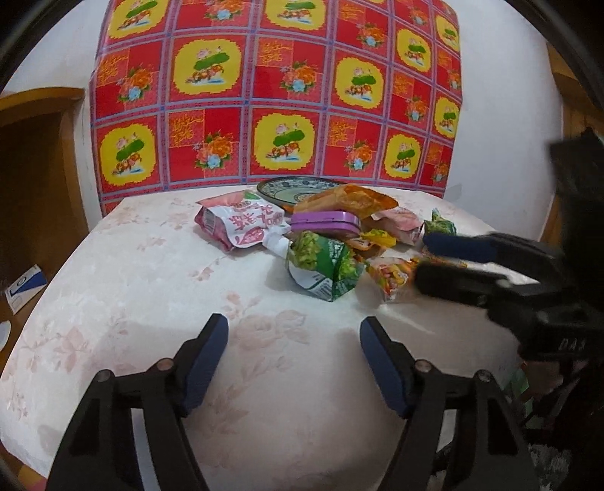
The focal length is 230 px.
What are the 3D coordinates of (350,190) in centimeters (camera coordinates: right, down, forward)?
(4.6, -5.3, 17.4)

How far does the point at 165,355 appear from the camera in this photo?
0.101m

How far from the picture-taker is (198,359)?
0.242 feet

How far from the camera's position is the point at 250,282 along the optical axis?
16.2cm

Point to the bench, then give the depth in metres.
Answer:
(150, 302), 0.132 metres

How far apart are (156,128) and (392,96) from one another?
47.8 centimetres

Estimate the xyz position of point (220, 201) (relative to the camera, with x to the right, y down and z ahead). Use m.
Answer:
(-0.064, -0.049, 0.194)

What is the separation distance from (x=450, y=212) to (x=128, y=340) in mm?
480

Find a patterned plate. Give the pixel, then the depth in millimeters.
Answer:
(290, 191), 358 millimeters

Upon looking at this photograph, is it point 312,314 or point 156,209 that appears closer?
point 312,314

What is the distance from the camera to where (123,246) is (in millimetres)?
189

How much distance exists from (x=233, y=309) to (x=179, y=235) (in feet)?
0.403

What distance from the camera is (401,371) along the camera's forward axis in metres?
0.068

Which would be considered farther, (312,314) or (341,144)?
(341,144)

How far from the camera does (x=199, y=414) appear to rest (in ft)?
0.255

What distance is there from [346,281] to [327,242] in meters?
0.028

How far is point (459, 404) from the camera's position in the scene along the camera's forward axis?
0.168ft

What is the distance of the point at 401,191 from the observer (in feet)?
1.474

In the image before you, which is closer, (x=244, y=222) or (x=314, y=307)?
(x=314, y=307)
